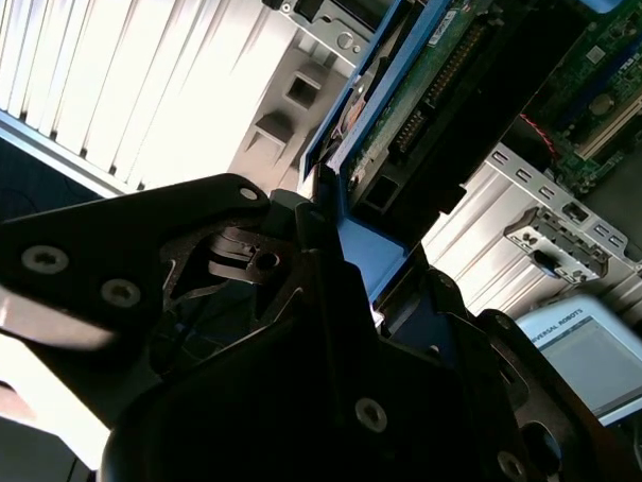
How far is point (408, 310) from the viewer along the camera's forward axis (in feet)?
0.417

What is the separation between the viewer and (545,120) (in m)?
0.414

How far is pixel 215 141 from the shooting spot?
493mm

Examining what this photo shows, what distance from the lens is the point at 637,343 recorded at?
20.15 inches

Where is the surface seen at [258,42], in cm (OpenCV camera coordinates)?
(-6.5, -20.6, 43.4)

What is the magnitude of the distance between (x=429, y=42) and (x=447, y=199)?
0.174 feet

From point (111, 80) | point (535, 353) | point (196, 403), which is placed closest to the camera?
point (196, 403)

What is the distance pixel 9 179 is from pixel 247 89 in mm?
1481

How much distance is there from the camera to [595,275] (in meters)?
0.364

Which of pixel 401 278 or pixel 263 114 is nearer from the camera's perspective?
pixel 401 278

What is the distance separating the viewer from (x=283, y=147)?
17.22 inches

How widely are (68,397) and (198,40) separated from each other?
45.3 cm

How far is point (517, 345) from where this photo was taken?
0.385 ft

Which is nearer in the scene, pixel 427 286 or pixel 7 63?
pixel 427 286

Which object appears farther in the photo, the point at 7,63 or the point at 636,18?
the point at 7,63

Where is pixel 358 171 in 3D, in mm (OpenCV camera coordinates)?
(13, -24, 145)

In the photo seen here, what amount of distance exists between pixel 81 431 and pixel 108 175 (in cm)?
53.2

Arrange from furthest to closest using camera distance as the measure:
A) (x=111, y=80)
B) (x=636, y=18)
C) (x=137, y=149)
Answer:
1. (x=137, y=149)
2. (x=111, y=80)
3. (x=636, y=18)

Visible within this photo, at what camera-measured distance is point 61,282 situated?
66mm

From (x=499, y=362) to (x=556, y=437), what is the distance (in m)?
0.023

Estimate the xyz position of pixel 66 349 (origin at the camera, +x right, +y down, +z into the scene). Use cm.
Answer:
(-4.1, 1.7, 6.7)

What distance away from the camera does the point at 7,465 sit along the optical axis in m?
0.918
